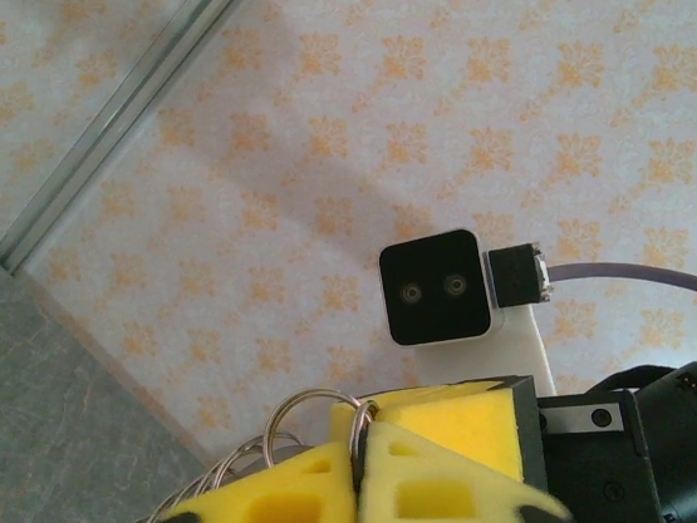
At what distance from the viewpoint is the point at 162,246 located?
2.101 feet

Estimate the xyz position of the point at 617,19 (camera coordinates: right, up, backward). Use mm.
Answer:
(279, 251, -510)

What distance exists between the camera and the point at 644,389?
22.0 cm

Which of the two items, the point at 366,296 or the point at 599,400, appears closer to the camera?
the point at 599,400

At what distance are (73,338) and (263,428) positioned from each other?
271 mm

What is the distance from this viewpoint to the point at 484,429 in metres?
0.106

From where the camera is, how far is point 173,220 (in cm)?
63.1

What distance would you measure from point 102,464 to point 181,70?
0.455 meters

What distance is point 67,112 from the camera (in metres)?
0.543

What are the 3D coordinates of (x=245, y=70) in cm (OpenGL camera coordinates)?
(-12.1, 22.4, -58.2)

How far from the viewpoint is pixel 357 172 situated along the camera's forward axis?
58.4cm

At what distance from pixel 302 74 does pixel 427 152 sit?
0.560 feet

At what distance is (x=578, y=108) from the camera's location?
0.532 m

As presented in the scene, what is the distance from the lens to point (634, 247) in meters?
0.548

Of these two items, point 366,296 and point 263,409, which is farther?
point 263,409

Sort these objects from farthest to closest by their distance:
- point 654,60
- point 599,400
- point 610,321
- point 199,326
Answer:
point 199,326 > point 610,321 > point 654,60 > point 599,400

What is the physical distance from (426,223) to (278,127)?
0.688ft
